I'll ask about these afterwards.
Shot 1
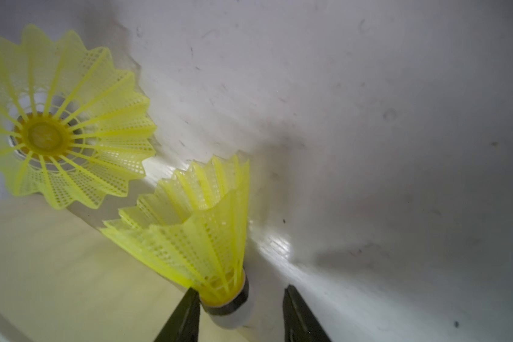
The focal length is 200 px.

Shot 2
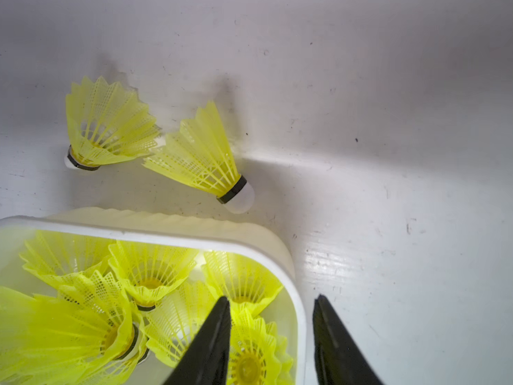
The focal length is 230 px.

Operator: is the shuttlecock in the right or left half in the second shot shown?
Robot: left
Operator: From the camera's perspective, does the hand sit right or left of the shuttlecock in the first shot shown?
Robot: right
